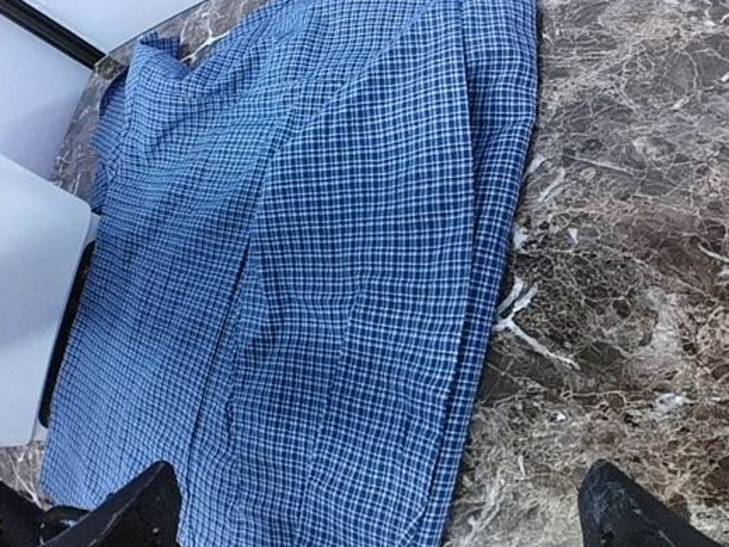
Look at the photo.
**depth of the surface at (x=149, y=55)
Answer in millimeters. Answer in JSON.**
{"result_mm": 431}

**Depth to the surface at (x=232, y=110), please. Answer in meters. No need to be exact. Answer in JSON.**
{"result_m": 0.41}

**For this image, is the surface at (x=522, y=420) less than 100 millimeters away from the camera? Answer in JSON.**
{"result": false}

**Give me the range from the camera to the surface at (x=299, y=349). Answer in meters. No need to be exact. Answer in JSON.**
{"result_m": 0.30}

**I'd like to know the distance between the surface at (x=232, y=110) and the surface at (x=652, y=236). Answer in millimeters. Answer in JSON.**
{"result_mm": 360}

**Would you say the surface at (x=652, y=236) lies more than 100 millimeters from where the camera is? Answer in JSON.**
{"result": true}

